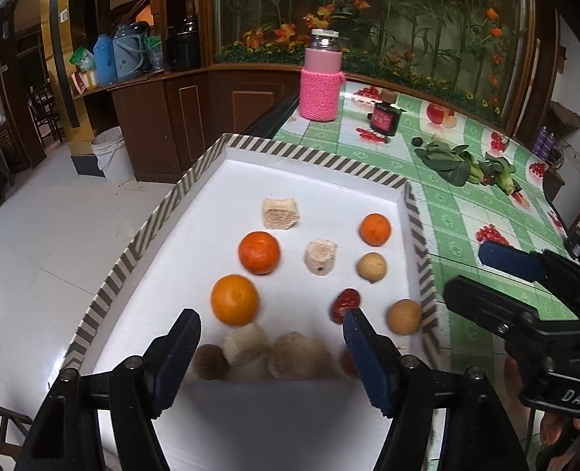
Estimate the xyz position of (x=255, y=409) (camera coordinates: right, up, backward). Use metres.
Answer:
(-0.019, -0.106, -0.124)

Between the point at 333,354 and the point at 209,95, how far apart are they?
1.447m

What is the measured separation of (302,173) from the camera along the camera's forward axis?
284 millimetres

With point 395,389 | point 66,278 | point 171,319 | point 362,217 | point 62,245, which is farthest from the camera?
point 62,245

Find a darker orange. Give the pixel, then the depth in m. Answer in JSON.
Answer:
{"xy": [259, 252], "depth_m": 0.176}

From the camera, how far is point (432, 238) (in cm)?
25.2

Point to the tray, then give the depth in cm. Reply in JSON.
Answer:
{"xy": [324, 159], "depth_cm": 27.0}

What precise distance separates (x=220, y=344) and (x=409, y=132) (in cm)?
55.1

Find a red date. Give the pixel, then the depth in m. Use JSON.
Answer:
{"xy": [345, 300], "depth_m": 0.170}

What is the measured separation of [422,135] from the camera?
483mm

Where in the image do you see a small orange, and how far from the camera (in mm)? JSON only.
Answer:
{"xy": [375, 229], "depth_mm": 217}

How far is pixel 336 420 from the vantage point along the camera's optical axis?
0.404ft

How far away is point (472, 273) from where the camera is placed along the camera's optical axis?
0.732 ft

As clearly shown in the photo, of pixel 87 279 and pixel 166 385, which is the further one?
pixel 87 279

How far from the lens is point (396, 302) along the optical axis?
0.173 m

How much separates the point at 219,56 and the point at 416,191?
4.281ft

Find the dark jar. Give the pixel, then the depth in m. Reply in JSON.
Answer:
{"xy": [385, 118], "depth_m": 0.419}

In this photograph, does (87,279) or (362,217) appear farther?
(87,279)

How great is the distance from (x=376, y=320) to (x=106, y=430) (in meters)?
0.216

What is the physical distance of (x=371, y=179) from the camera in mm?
270

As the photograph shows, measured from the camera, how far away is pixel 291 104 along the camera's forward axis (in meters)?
0.491

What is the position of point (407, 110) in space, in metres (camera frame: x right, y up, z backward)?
(0.298, 0.314, -0.512)
